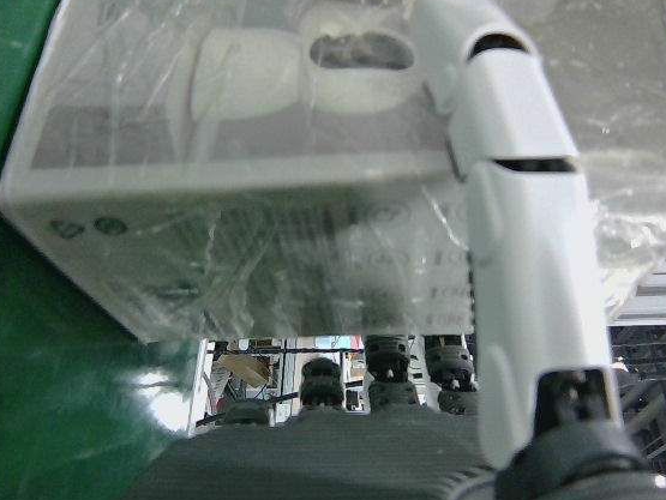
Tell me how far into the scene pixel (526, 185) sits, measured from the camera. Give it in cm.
Approximately 7.7cm.
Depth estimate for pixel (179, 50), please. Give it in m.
0.137m.
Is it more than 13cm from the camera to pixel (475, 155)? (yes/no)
no
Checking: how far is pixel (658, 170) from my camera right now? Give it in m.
Approximately 0.107m.
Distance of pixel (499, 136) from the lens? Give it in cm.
Around 8.2cm.
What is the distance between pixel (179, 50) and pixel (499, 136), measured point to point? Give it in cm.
It's about 8.9cm.
